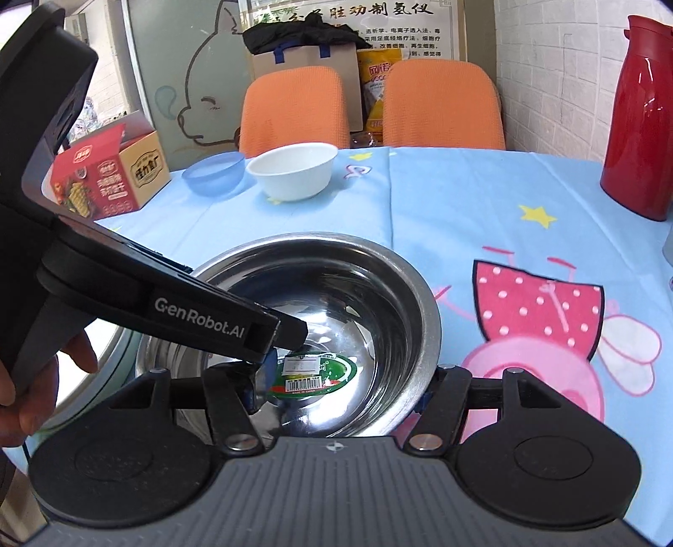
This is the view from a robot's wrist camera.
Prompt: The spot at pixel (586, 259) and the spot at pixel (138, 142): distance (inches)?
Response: 24.7 in

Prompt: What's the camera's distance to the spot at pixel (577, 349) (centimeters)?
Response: About 16.0 cm.

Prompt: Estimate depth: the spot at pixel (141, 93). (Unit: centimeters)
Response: Its depth is about 124.8 cm.

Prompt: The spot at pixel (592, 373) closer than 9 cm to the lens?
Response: no

